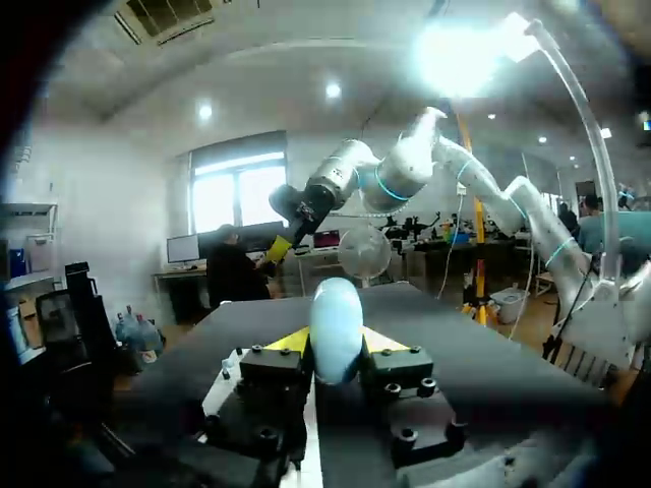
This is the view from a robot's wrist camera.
Is the rounded case at 336,325 further away from the camera than the surface at 283,100? No.
Is the surface at 475,404 further away from the camera than the surface at 159,198? No.
Is the surface at 292,323 further away from the camera than the surface at 475,104? No.
What's the range from the camera to the surface at 173,173? About 2.51 m.
